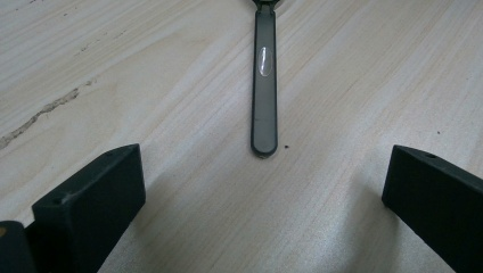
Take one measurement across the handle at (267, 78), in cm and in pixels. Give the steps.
Physical span ≈ 1.1 cm
Endpoints: (253, 78), (276, 79)
Span in pixels = √((276 − 253)² + (79 − 78)²) = 23 px
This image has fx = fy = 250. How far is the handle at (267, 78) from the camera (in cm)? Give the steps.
Depth = focal length × physical span ÷ span in pixels = 250 × 1.1 ÷ 23 = 12.0 cm
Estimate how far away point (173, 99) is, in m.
0.12
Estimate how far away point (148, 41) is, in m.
0.14
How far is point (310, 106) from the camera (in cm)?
11.8
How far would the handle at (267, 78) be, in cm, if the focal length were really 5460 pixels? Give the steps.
Depth = focal length × physical span ÷ span in pixels = 5460 × 1.1 ÷ 23 = 261.1 cm
